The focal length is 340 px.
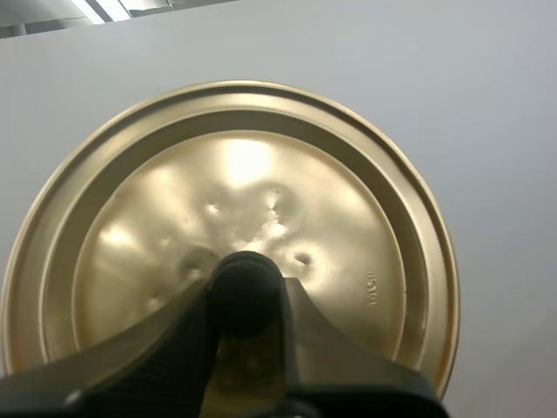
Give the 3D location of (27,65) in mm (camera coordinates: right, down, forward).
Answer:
(-321, -178, 418)

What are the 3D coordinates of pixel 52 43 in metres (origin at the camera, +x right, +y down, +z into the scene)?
(-0.293, -0.209, 0.424)

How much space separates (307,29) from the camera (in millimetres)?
422

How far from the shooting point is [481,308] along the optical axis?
42.1cm

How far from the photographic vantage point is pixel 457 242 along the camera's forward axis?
0.413m

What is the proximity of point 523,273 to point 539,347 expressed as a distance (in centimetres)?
10.0

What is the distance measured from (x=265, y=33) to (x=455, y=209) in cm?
32.1

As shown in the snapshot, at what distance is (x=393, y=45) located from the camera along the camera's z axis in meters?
0.419

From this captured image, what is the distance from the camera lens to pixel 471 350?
0.425 metres

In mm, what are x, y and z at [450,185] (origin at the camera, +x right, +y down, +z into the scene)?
(202, -27, 411)

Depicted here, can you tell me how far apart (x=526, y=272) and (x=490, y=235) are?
6.7 cm

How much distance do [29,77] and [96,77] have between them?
83mm

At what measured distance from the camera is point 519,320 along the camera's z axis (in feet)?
1.393

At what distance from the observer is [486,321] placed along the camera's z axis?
1.387 ft

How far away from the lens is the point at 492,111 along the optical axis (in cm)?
41.4

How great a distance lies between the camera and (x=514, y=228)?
416 mm

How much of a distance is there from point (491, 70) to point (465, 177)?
0.457 ft

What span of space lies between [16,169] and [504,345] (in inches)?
25.29
